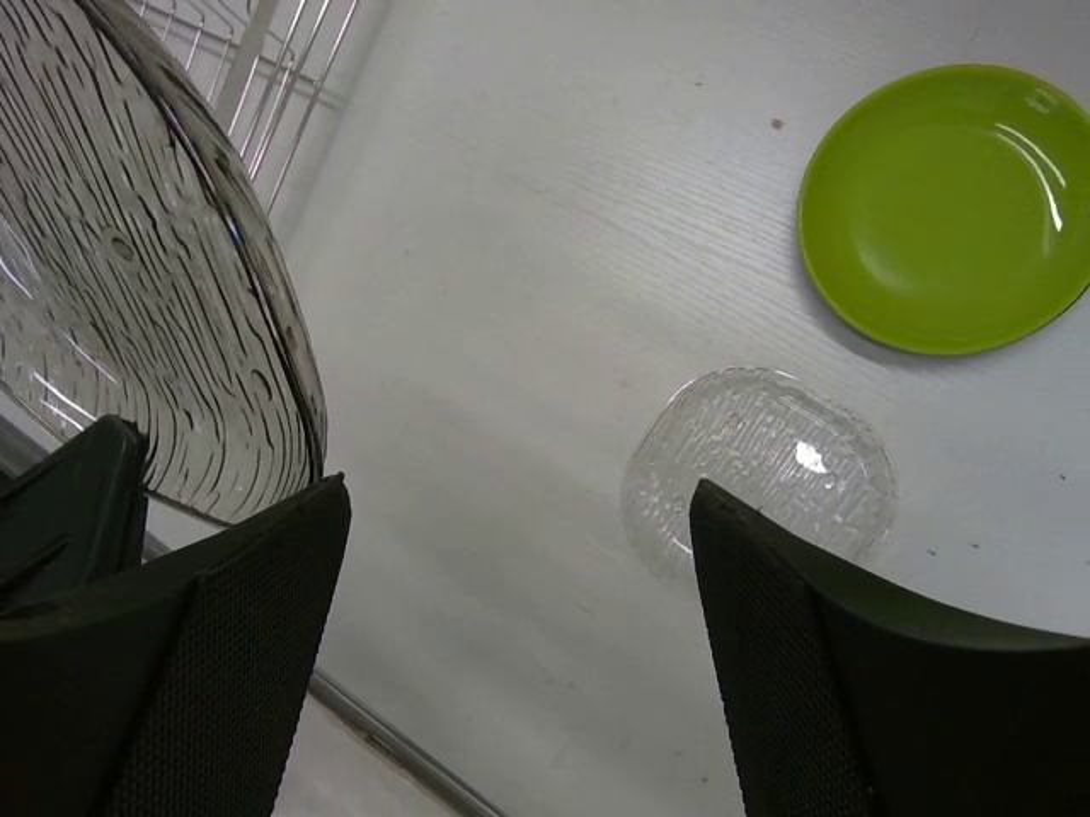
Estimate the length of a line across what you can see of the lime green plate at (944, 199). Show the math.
True size ≈ 15.3 cm
Edge pixels: (944, 67), (944, 353)
Size in pixels = 353 − 67 = 286 px
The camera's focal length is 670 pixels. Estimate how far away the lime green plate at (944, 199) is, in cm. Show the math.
Distance = focal length × true size ÷ size in pixels = 670 × 15.3 ÷ 286 = 35.8 cm
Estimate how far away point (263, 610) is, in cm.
10.3
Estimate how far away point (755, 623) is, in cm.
10.2
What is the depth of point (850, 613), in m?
0.076
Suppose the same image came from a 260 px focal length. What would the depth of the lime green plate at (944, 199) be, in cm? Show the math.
Distance = focal length × true size ÷ size in pixels = 260 × 15.3 ÷ 286 = 13.9 cm
